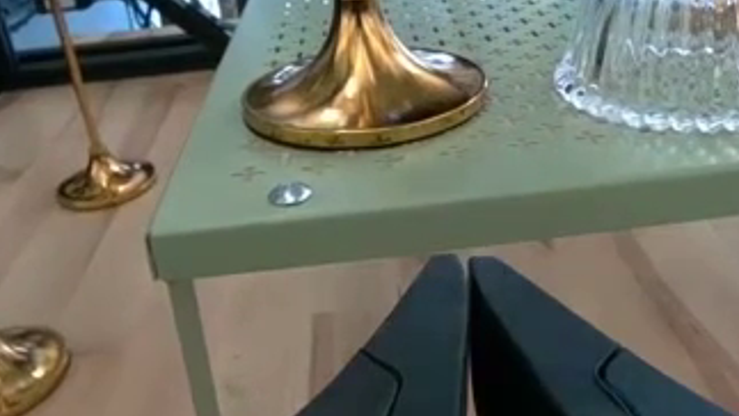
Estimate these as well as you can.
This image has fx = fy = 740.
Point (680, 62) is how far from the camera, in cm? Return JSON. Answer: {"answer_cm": 16.3}
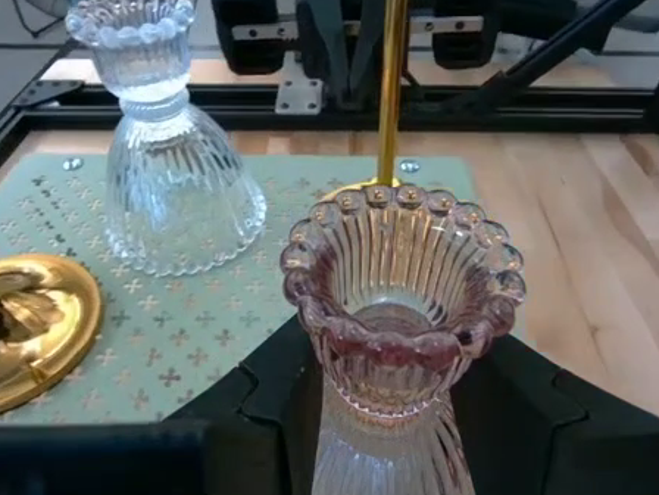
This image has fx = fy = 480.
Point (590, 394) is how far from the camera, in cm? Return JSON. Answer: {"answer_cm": 6.6}
